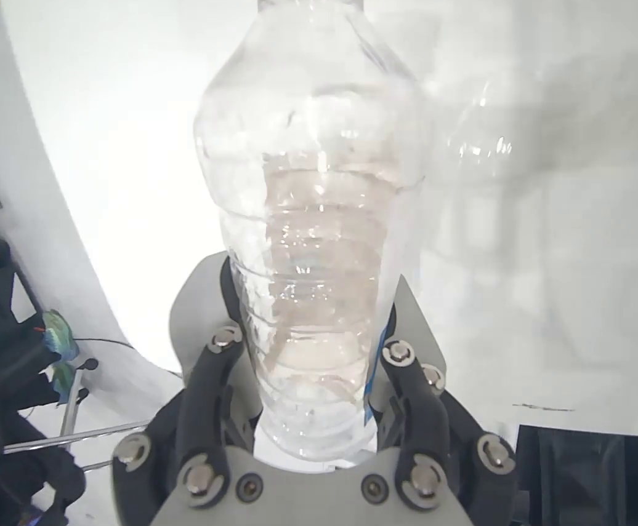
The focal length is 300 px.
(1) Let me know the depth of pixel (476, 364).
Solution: 7.2 in, roughly.
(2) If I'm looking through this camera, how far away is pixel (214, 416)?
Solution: The camera is 2.6 in from pixel (214, 416).
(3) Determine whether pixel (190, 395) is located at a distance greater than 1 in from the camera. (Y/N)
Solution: Y
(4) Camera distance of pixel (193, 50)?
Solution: Its depth is about 6.4 in.
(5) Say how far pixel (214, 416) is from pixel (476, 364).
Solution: About 6.8 in.
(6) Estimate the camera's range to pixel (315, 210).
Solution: It's roughly 2.9 in from the lens.
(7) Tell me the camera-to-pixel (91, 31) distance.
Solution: I'd estimate 6.9 in.
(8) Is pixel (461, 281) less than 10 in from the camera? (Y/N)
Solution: Y
